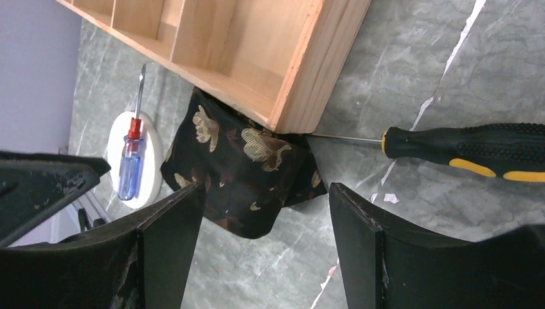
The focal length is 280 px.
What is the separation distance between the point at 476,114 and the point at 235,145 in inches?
5.10

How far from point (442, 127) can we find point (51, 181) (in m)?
0.208

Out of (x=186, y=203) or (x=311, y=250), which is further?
(x=311, y=250)

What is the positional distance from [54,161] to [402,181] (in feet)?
0.652

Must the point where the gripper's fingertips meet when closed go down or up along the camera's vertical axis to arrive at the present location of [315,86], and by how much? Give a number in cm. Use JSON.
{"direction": "up", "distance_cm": 5.9}

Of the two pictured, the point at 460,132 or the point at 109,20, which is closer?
the point at 460,132

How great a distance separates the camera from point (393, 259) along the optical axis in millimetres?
68

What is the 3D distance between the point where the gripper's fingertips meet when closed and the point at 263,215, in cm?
2.8

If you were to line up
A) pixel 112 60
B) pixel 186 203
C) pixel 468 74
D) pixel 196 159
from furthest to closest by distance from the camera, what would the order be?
1. pixel 112 60
2. pixel 196 159
3. pixel 468 74
4. pixel 186 203

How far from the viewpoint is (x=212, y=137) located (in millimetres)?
172

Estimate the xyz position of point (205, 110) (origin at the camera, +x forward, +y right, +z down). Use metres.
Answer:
(0.175, -0.045, -0.027)

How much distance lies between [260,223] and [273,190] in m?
0.023

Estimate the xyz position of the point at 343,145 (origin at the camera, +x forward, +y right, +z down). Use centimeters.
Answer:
(18.7, 4.4, -0.5)

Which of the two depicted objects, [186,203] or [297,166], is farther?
[297,166]

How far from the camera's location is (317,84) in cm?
16.9

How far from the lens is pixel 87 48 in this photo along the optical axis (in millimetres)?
425

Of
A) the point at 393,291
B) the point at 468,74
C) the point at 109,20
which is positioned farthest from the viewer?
the point at 109,20

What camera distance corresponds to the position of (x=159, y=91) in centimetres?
31.4

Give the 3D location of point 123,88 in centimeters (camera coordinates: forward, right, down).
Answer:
(36.4, -20.2, -8.5)

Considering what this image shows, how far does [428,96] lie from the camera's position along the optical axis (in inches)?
6.09

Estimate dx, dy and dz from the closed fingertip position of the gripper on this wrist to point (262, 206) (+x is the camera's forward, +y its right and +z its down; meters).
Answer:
(0.017, -0.003, 0.013)

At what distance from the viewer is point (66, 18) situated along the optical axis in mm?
422

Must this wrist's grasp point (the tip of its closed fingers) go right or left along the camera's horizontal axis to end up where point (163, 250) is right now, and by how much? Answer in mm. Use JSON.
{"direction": "left", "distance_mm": 34}

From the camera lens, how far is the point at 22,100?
1.436 ft

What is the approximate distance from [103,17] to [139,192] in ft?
0.662

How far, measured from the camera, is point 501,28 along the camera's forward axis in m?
0.134

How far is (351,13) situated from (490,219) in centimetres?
13.4
